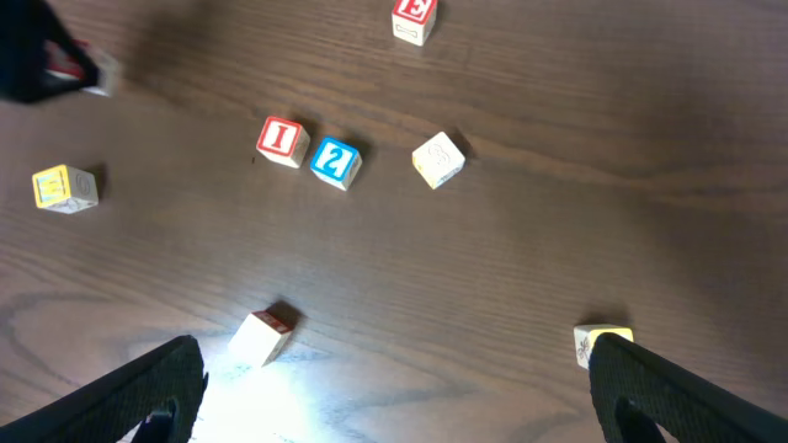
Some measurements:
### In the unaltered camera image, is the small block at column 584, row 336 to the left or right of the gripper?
Right

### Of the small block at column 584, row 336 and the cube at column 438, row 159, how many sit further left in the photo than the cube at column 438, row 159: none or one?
None

